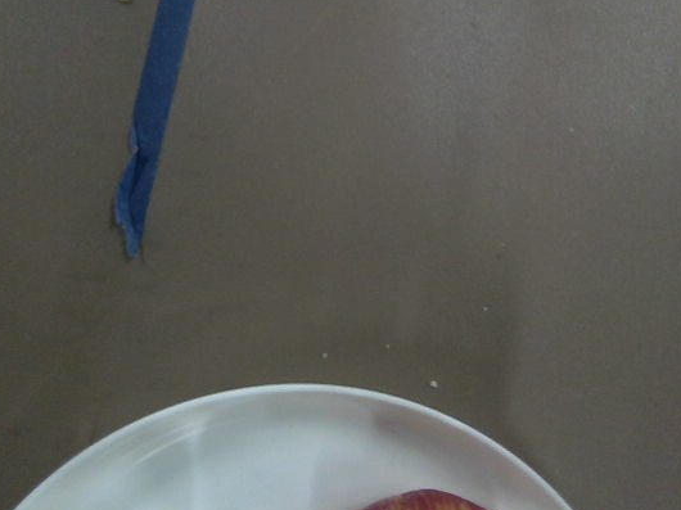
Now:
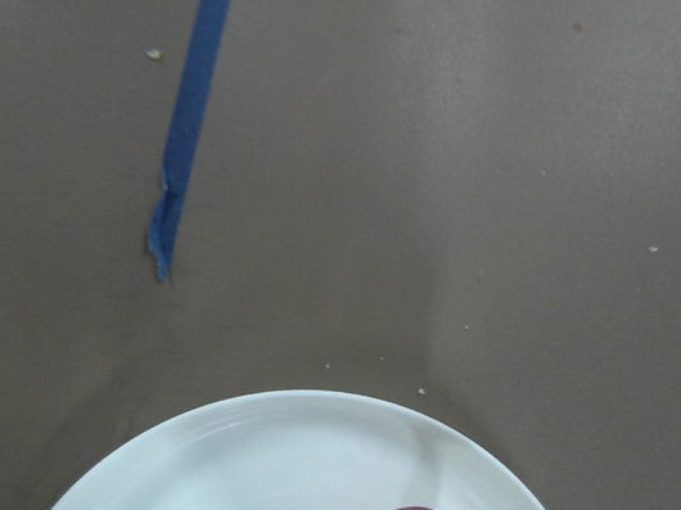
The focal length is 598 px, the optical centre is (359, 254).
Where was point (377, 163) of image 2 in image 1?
[380, 121]
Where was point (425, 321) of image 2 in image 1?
[438, 303]
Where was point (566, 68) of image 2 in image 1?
[596, 11]
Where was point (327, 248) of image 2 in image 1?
[323, 219]
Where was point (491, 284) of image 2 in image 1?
[513, 259]
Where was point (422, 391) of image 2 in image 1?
[434, 383]
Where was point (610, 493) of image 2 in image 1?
[652, 499]
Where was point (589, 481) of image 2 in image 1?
[627, 484]
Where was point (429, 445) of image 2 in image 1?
[442, 445]
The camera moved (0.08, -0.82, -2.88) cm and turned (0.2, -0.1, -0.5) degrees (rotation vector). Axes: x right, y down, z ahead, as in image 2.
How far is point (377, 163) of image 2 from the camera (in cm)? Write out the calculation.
Match in image 1: (380, 121)
Lens distortion: small
With the camera's turn undone = (380, 121) rotated by (-0.2, 0.1, 0.5) degrees = (382, 123)
Parallax in y = 123 − 163 = -40 px
Pixels from centre = 123 − 254 = -131 px
Depth = (focal length × move down − pixels from centre × move ahead) / parallax = (598 × (-0.82) − (-131) × (-2.88)) / (-40) = (-490.36 − 377.28) / (-40) = -867.64 / (-40) = 21.7 cm
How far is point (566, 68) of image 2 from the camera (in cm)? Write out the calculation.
Match in image 1: (596, 11)
Lens distortion: small
With the camera's turn undone = (596, 11) rotated by (-0.2, 0.1, 0.5) degrees = (599, 15)
Parallax in y = 15 − 68 = -53 px
Pixels from centre = 15 − 254 = -239 px
Depth = (focal length × move down − pixels from centre × move ahead) / parallax = (598 × (-0.82) − (-239) × (-2.88)) / (-53) = (-490.36 − 688.32) / (-53) = -1178.68 / (-53) = 22.2 cm
